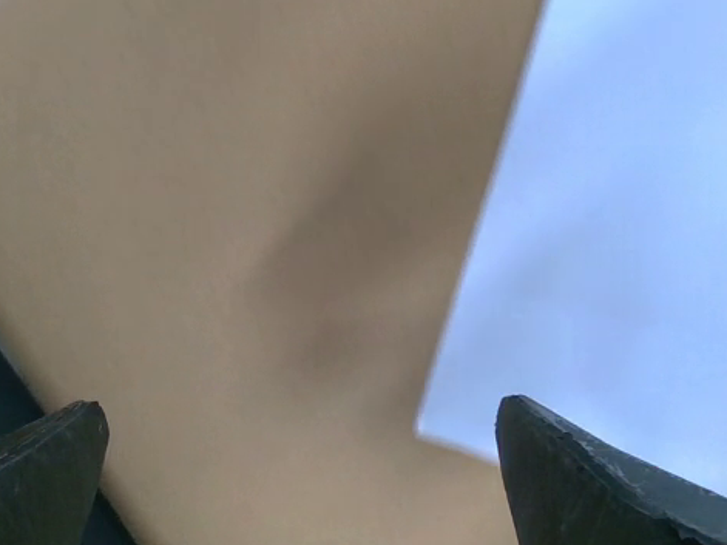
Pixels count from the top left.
What's the distance from my viewpoint to pixel (385, 369)? Roughly 7.7 in
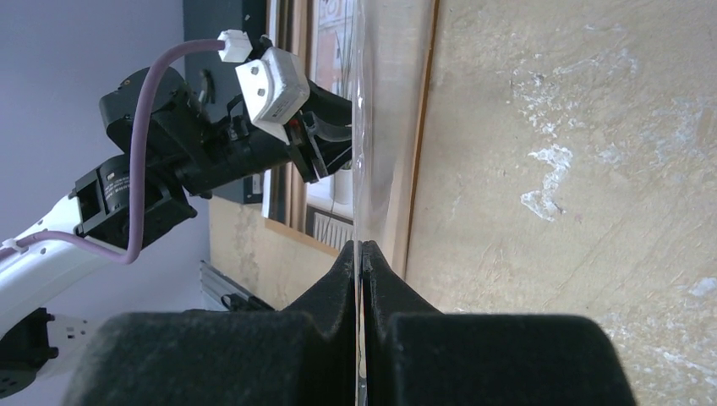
What's the distance from my viewpoint to pixel (271, 124)? Roughly 11.3 in
